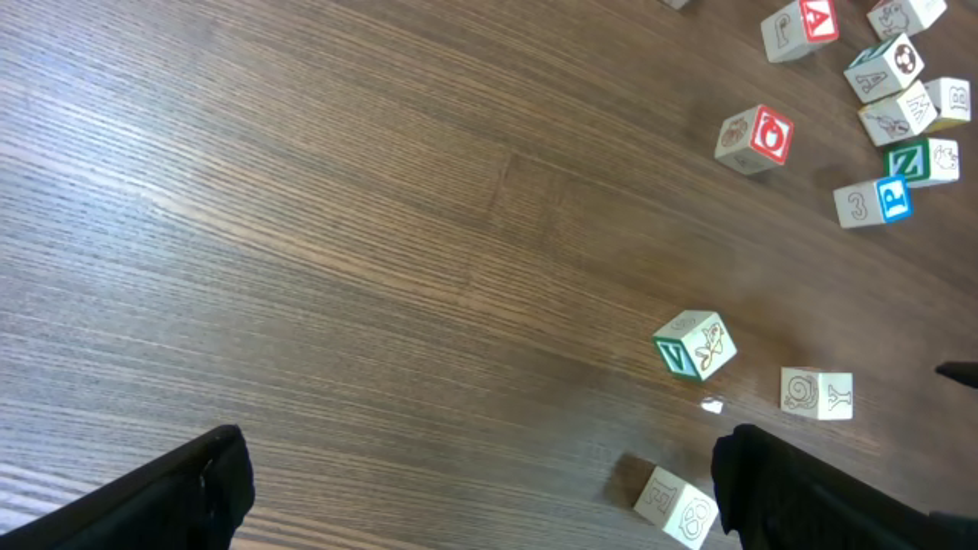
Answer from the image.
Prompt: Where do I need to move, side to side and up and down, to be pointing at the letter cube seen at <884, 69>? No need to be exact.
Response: 281 millimeters to the right / 51 millimeters up.

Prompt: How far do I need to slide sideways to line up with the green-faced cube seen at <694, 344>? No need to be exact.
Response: 119 millimeters to the right.

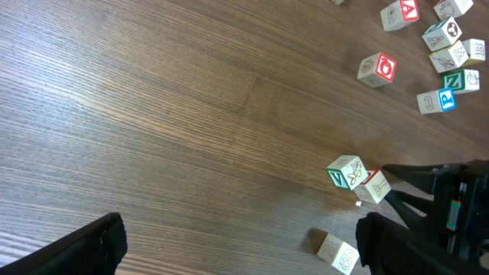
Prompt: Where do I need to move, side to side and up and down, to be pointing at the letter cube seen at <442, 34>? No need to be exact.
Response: 280 millimeters to the right / 51 millimeters up.

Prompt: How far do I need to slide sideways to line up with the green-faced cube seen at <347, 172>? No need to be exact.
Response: 119 millimeters to the right.

